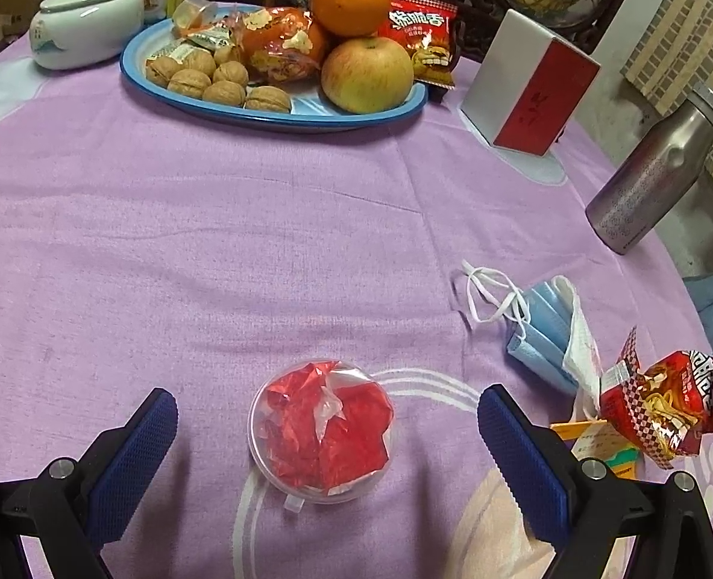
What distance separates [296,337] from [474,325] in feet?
0.35

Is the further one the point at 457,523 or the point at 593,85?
the point at 593,85

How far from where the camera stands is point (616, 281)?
30.0cm

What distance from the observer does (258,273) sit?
0.622ft

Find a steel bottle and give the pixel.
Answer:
(653,178)

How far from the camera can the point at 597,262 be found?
30.5cm

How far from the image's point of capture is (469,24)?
0.34 m

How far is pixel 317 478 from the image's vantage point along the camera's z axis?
0.385ft

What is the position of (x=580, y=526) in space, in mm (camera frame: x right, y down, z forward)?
(44, 46, 51)

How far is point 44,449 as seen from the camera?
107 mm

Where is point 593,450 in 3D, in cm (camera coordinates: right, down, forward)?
(13.6, 9.0, 16.5)

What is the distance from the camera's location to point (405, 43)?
0.33m

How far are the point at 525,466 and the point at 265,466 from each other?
0.09 metres

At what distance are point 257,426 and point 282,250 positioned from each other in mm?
106

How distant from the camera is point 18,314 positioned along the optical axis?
0.432ft

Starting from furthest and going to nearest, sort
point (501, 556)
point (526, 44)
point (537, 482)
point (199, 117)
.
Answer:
point (526, 44), point (199, 117), point (501, 556), point (537, 482)

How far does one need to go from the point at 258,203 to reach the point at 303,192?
0.03 meters

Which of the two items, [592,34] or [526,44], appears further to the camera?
[592,34]

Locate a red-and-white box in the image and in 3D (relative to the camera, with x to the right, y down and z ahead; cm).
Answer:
(533,88), at (17.9, -19.8, 30.0)

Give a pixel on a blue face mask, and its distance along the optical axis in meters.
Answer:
(551, 335), 0.191 meters

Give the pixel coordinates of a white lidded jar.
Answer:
(87, 31)
